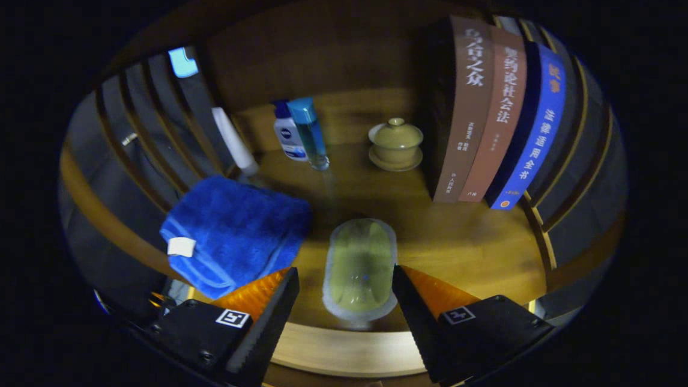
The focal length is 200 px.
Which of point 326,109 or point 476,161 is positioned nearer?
point 476,161

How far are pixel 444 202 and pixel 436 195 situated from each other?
2.2 centimetres

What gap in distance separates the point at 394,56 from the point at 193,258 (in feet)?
1.38

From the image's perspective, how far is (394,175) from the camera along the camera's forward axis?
0.975ft

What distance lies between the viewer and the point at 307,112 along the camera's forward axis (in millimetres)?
235

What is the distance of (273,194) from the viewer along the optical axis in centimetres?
22.7

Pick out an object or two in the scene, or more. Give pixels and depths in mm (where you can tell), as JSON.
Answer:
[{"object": "pale green oblong container", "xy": [360, 269], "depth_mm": 166}, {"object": "white tube", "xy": [235, 142], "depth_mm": 300}, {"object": "clear blue bottle", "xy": [311, 132]}, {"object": "wooden countertop", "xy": [467, 245], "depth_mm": 193}, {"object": "folded blue towel", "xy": [236, 233], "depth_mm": 188}, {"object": "lidded yellow-green tea bowl", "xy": [395, 143], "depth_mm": 253}]

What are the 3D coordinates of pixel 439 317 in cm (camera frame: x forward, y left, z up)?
(6.5, -4.4, -6.6)

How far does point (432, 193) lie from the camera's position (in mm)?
250

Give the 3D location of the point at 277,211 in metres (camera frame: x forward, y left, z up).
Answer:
(0.206, 0.073, -0.023)

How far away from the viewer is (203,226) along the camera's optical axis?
193mm

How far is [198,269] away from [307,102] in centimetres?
28.2

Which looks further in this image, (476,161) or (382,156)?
(382,156)

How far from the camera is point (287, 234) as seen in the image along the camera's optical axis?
8.42 inches

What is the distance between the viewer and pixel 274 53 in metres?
0.22

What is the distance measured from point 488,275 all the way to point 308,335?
211 mm

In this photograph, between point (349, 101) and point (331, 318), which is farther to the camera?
point (349, 101)

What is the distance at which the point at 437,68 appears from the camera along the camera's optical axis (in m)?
0.17
